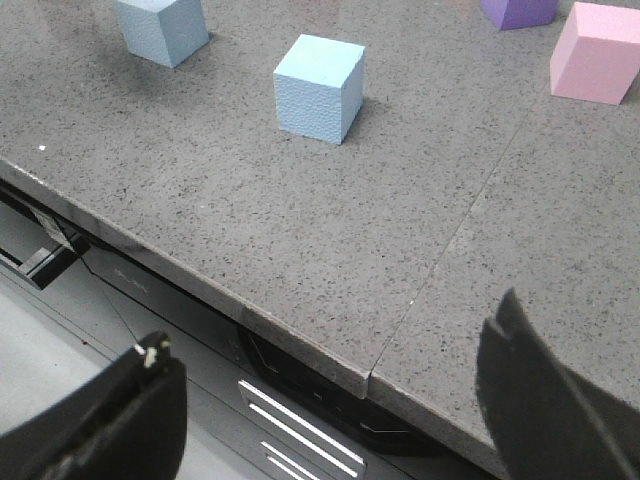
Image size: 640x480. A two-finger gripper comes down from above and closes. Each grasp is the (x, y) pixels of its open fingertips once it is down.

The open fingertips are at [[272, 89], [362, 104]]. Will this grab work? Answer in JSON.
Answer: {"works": true}

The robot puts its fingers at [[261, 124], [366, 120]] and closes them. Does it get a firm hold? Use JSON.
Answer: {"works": false, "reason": "slips"}

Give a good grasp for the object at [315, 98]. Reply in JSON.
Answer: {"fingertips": [[271, 103], [370, 82]]}

